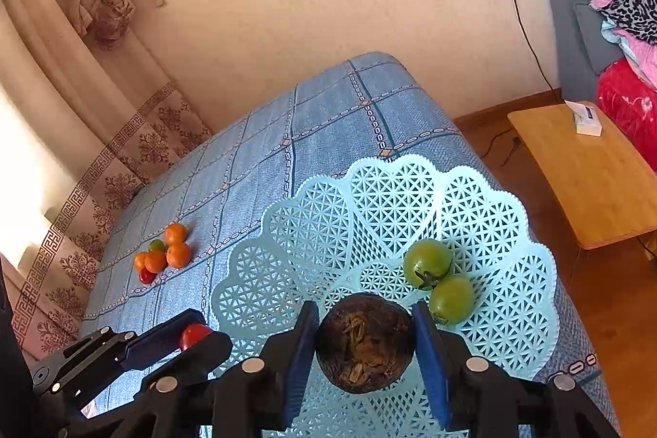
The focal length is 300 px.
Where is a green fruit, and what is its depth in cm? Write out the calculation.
Position in the image: (428, 260)
Edges: (409, 283), (442, 243)
Apparent span = √((442 - 409)² + (283 - 243)²) = 52 px
True span ≈ 3.4 cm
Distance from the camera = focal length · true span / apparent span = 300 · 3.4 / 52 = 19.6 cm
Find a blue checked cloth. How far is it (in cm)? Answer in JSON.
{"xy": [364, 108], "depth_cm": 38.3}
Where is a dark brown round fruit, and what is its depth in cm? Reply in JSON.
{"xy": [364, 340], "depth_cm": 10.5}
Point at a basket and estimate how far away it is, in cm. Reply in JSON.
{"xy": [329, 242], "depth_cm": 23.9}
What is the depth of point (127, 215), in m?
0.611
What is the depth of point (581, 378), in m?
0.124
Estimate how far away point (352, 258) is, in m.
0.239
